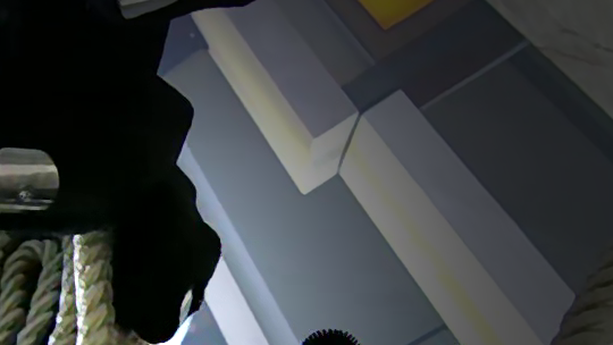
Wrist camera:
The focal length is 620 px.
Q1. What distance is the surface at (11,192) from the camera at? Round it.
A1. Roughly 8 centimeters.

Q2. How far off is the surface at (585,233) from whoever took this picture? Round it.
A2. Roughly 41 centimeters.

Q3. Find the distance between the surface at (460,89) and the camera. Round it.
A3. Roughly 48 centimeters.

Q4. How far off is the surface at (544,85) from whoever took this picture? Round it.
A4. Roughly 46 centimeters.

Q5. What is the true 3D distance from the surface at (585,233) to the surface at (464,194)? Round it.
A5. Roughly 7 centimeters.

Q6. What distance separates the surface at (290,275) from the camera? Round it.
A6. Roughly 44 centimeters.

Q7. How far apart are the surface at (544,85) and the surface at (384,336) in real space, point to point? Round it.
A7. Roughly 20 centimeters.

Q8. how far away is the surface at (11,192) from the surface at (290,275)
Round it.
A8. Roughly 37 centimeters.

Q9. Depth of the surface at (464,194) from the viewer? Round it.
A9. Roughly 44 centimeters.

